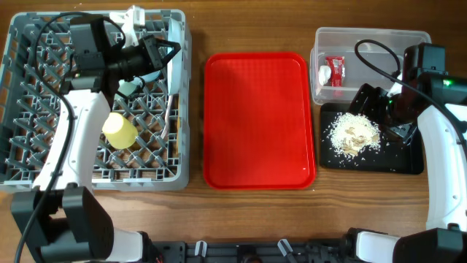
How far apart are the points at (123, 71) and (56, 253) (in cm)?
33.9
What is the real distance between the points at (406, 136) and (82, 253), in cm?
60.3
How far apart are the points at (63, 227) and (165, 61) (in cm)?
37.9
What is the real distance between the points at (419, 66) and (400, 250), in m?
0.301
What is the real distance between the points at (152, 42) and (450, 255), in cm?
57.9
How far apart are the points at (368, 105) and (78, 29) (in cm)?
54.7
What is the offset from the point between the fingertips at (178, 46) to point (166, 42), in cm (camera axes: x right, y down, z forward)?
-2.0, -0.2, -2.7
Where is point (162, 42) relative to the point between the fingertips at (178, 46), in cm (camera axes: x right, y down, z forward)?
-2.7, 0.2, -3.9
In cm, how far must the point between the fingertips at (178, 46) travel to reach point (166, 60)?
5.7
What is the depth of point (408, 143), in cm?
67.9
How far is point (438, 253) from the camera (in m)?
0.392
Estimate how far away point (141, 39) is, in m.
0.638
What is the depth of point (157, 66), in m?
0.649
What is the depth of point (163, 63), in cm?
69.0
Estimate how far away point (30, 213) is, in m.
0.405
